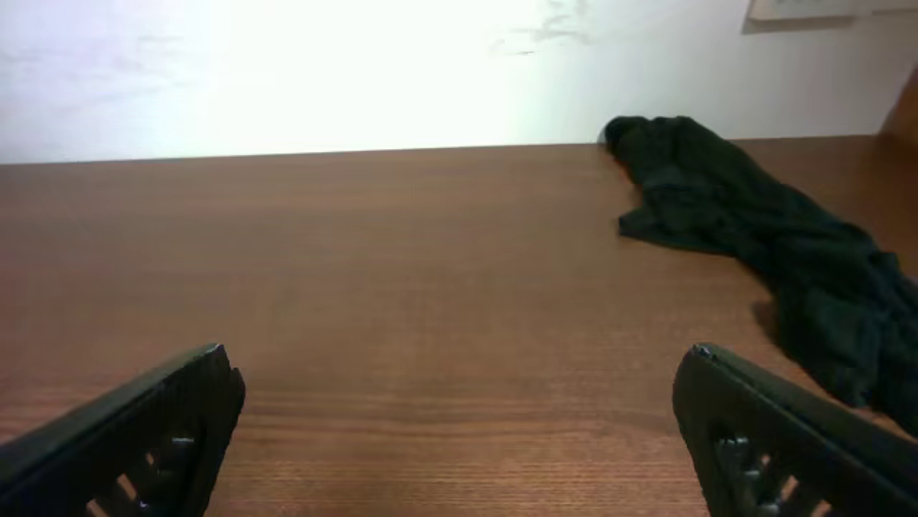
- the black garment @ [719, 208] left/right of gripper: Right.
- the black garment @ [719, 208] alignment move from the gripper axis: 0.25 m right / 0.07 m down.
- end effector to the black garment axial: 0.35 m.
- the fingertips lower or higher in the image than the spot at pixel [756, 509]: Higher.
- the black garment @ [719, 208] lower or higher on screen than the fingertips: Higher.
